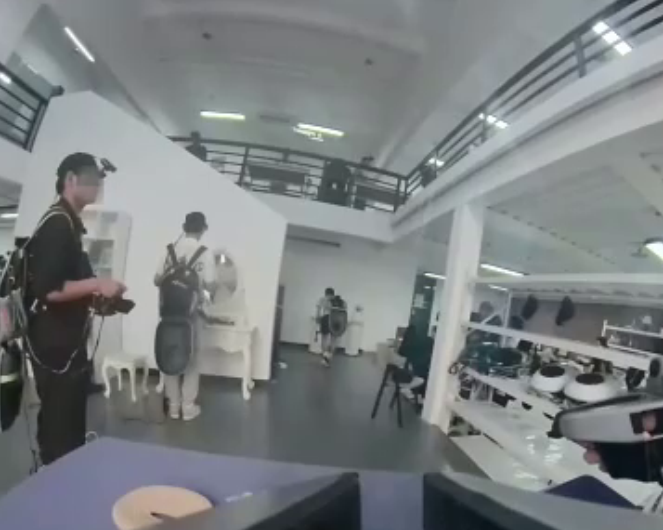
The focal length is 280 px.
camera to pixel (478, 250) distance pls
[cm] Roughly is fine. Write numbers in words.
two hundred sixty-seven centimetres
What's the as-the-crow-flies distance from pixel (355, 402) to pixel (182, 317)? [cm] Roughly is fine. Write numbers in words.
two hundred eight centimetres
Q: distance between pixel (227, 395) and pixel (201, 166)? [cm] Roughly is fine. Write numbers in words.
two hundred sixty-four centimetres
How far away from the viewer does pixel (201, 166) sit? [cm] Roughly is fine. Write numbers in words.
three hundred thirty-six centimetres
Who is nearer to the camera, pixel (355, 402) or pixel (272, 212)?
pixel (355, 402)
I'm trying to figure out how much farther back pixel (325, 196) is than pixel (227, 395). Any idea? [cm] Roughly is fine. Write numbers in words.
two hundred fifty-one centimetres
